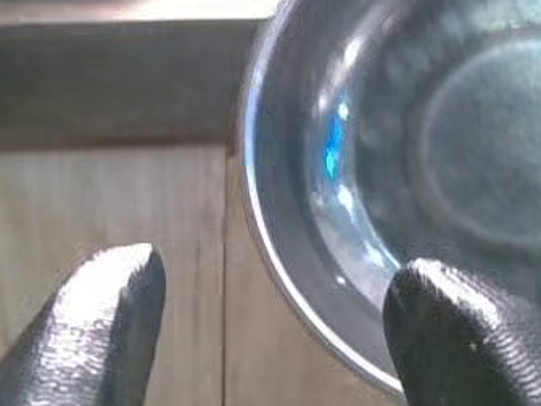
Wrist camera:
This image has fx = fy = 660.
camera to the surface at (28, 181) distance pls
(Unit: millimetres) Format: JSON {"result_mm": 483}
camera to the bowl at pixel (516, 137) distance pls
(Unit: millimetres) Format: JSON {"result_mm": 197}
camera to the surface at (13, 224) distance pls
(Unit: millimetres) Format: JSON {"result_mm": 503}
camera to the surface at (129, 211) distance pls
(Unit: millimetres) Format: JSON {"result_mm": 512}
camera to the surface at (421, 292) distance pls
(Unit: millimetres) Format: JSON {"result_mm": 92}
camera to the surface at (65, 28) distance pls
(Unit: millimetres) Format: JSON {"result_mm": 411}
